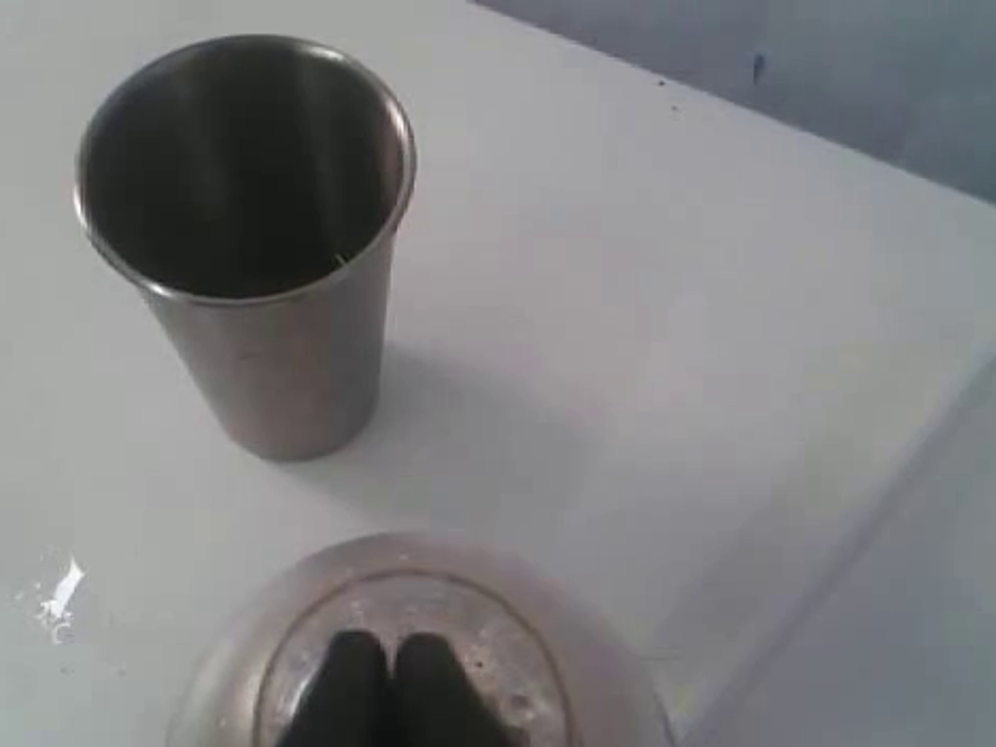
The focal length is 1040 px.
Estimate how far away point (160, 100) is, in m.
0.30
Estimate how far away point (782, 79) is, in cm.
46.2
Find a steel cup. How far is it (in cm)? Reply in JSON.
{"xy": [249, 234], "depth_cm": 35.2}
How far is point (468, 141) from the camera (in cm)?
44.1
